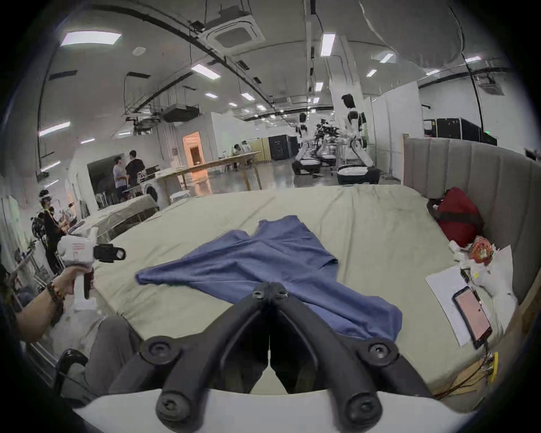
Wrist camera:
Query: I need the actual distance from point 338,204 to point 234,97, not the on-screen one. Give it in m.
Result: It's about 8.617 metres.
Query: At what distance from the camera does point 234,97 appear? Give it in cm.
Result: It's about 656.5 centimetres away.
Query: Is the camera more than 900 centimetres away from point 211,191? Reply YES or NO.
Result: NO.
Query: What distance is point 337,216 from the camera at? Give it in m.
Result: Roughly 0.635 metres.
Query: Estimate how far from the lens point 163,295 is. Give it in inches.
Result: The camera is 13.7 inches from point 163,295.
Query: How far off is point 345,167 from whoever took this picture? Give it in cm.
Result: 236.8 centimetres from the camera.
